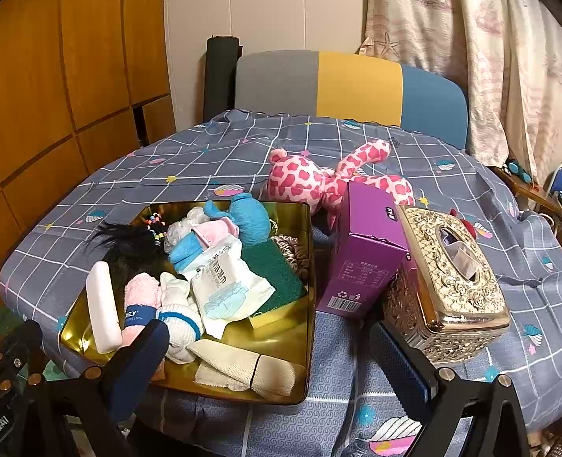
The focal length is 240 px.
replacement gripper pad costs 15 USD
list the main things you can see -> bed, headboard, tray of soft items, box, ornate gold container, stuffed toy, curtain
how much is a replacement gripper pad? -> 15 USD
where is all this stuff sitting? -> It's on a bed with a dark checked cover, in a bedroom.
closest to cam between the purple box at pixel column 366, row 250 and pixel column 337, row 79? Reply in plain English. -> That would be the purple box at pixel column 366, row 250.
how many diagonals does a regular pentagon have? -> A pentagon has five diagonals.
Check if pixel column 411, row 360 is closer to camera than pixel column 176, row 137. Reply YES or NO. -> YES
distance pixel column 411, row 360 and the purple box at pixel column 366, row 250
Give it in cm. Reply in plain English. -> My estimate is 13.6cm.
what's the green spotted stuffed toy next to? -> the spotted toy is pink, not green; it's by the box
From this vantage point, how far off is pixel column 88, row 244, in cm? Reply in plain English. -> I'd estimate 36.4cm.
